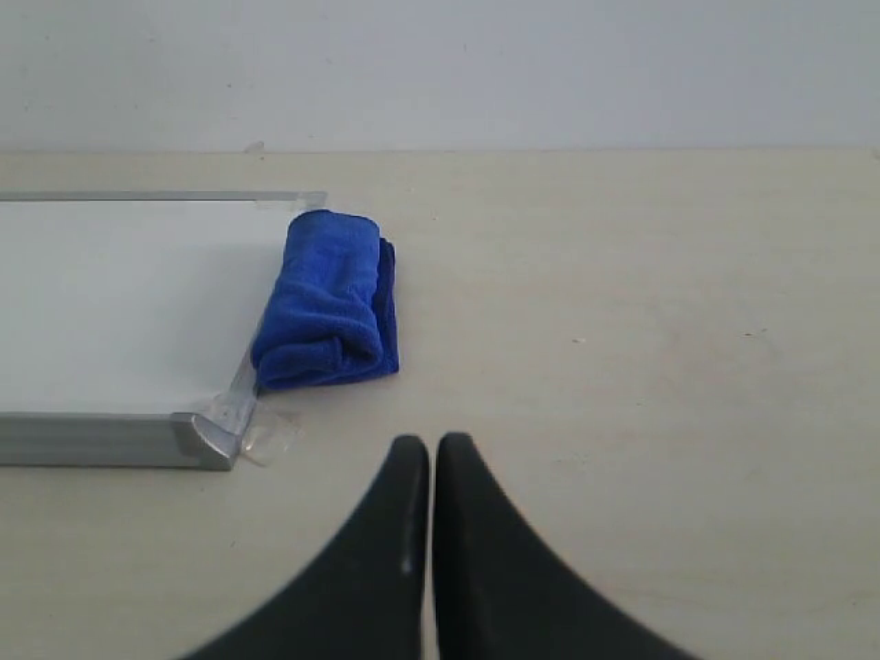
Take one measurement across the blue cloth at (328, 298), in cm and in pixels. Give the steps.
Real size ≈ 8.1 cm
Edge pixels: (270, 301), (392, 296)
Size in pixels = √((392 - 270)² + (301 - 296)²) = 122 px
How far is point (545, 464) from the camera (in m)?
0.342
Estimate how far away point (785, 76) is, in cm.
59.9
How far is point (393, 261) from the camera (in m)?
0.483
